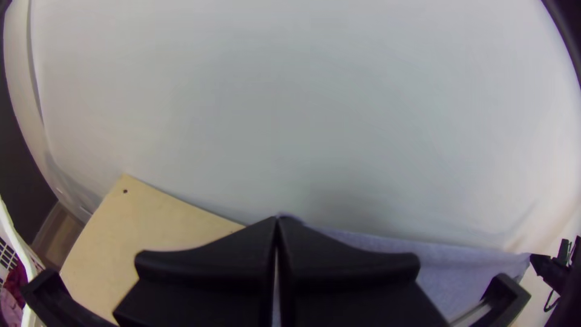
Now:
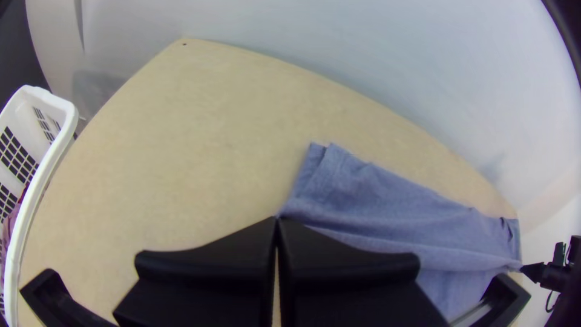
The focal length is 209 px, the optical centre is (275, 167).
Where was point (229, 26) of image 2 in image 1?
[174, 177]
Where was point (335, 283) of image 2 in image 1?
on the gripper
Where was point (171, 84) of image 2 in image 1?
[115, 274]
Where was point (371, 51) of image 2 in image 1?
[359, 209]
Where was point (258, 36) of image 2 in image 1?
[210, 193]
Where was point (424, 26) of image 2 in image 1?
[438, 169]
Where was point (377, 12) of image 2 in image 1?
[376, 164]
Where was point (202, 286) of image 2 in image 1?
on the gripper
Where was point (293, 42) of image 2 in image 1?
[254, 202]
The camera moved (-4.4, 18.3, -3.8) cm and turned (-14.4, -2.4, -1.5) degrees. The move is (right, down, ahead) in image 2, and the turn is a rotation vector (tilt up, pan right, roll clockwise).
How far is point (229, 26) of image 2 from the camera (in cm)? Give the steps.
Match in image 1: (174, 177)
Lens distortion: too large to triangulate
Estimated depth ≈ 28.8 cm
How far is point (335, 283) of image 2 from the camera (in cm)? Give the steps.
Match in image 1: it moves with the camera, so can't triangulate
Estimated depth ≈ 3.8 cm
